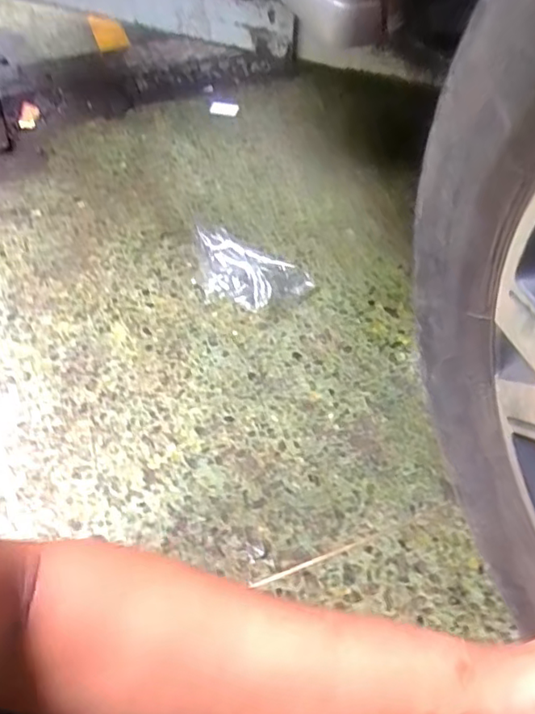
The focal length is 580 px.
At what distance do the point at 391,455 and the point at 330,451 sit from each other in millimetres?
88

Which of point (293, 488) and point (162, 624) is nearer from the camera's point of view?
point (162, 624)

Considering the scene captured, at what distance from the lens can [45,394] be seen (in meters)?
0.86

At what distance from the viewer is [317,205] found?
115.6cm

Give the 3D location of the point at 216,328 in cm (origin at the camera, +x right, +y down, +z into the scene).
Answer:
(-8.3, -4.7, 94.7)

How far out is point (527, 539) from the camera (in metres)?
0.52

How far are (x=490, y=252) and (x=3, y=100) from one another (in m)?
1.21

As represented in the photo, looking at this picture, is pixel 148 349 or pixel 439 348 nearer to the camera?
pixel 439 348

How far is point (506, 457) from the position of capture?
1.677 feet

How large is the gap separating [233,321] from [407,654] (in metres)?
0.72

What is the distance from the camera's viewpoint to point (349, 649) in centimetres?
28.8

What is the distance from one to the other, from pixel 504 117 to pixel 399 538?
0.55m

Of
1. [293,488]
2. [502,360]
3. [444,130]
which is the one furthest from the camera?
[293,488]

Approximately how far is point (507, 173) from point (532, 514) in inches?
11.64

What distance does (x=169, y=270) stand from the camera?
1.01 metres

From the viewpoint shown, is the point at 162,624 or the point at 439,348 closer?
the point at 162,624

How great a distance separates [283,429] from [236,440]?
0.229ft

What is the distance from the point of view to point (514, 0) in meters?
0.33

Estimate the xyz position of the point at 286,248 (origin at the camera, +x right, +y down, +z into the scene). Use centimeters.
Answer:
(3.5, -20.2, 106.7)

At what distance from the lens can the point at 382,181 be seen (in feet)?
3.79

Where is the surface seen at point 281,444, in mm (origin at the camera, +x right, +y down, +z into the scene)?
(20, 125, 827)

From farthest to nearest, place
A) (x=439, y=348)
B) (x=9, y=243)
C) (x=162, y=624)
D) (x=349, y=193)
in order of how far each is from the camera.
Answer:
(x=349, y=193) → (x=9, y=243) → (x=439, y=348) → (x=162, y=624)

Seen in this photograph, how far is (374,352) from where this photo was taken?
0.93 metres
